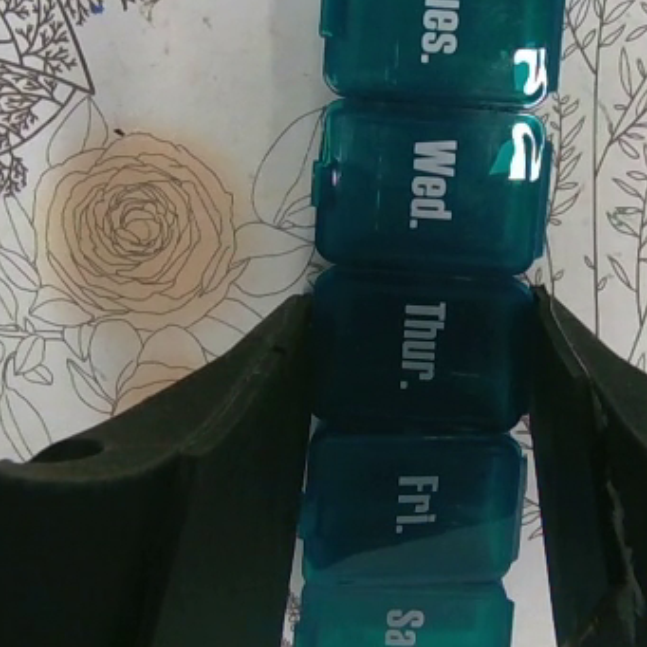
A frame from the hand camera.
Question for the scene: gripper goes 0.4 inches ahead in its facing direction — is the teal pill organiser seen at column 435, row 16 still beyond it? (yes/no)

yes

